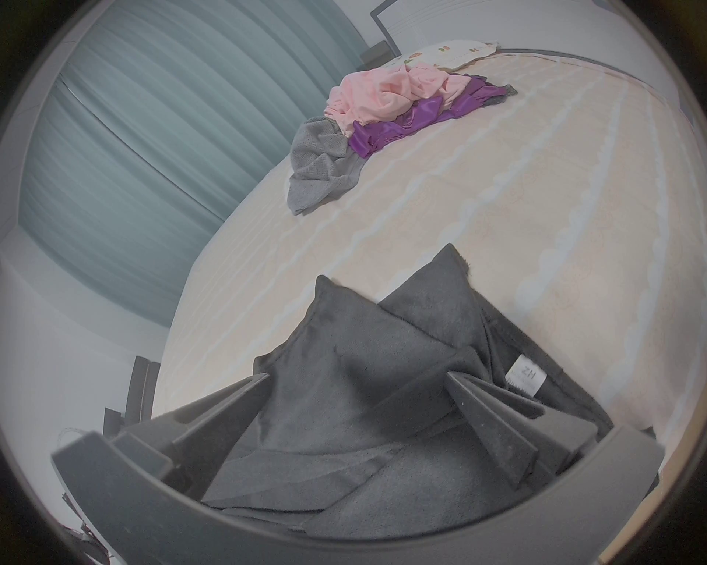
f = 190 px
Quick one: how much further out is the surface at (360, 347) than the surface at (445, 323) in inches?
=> approximately 1.0 in
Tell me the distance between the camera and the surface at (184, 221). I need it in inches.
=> approximately 45.6 in
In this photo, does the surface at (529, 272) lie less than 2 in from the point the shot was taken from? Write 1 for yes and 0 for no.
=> 0
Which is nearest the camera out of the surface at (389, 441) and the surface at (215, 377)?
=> the surface at (389, 441)
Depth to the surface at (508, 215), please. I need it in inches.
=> approximately 4.9 in
